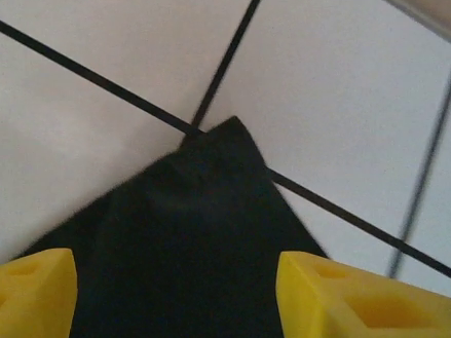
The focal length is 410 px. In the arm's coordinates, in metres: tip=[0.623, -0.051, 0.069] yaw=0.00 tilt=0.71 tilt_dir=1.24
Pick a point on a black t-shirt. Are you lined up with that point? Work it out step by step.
Black t-shirt: pixel (193, 264)
Going straight down, the gripper lands at: (137, 248)
Gap right in the picture ≈ 0.020 m
Gap up in the picture ≈ -0.006 m
Picture right, in the arm's axes = (cos(yaw), sin(yaw)) = (cos(0.00), sin(0.00)) = (1.000, 0.000)
Picture up, in the arm's axes = (-sin(yaw), cos(yaw)) = (0.000, 1.000)
Move = gap right * picture right + gap up * picture up = 0.020 * (1.000, 0.000) + (-0.006) * (0.000, 1.000) = (0.020, -0.006) m
Goal = tip + move = (0.623, -0.051) + (0.020, -0.006) = (0.643, -0.057) m
Distance to move = sqrt(0.020^2 + (-0.006)^2) = 0.021 m
Lined up (within 0.02 m)? 0.021 >= 0.02, so no
